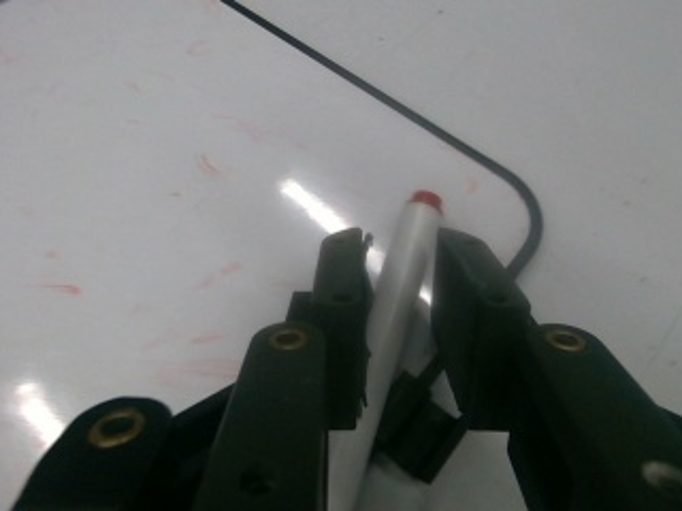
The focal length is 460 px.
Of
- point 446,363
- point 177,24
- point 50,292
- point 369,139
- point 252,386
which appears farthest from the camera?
point 177,24

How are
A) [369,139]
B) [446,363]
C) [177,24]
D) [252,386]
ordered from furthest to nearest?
[177,24]
[369,139]
[446,363]
[252,386]

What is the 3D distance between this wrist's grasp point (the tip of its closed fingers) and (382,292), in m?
0.02

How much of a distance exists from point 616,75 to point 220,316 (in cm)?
15.4

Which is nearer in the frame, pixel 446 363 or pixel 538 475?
pixel 538 475

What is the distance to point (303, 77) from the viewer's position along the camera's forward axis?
15.4cm

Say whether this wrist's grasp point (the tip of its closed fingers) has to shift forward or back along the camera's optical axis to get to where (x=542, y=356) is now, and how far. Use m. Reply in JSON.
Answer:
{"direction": "back", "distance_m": 0.046}

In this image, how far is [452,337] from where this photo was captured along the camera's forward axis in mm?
84

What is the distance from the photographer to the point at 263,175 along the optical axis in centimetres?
13.6

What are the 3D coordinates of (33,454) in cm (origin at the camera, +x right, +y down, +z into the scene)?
(-6.7, 4.3, 10.3)

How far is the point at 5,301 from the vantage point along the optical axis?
12.0cm

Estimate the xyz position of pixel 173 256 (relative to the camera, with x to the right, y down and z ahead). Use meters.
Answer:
(-0.044, 0.000, 0.124)

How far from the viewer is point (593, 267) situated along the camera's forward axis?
0.12 metres

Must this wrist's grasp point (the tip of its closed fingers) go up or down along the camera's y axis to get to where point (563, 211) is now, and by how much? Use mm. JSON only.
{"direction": "up", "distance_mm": 19}

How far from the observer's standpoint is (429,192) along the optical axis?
0.431 ft

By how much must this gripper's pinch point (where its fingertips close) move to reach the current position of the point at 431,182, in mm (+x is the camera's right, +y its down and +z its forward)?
(12, -28, 22)

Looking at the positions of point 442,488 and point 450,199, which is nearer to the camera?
point 442,488

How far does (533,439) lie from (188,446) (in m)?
0.05

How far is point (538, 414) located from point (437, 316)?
3.4 cm

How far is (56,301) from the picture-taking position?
11.9cm

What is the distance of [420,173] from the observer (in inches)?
5.32

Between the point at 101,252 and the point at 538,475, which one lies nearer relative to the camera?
the point at 538,475

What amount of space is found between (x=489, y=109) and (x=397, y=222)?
2.25 inches

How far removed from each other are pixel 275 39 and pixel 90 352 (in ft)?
0.39

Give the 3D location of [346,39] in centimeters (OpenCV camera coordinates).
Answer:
(0.2, -7.9, 16.8)

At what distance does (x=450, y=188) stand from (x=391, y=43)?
6.8 centimetres

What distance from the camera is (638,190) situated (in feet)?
0.44
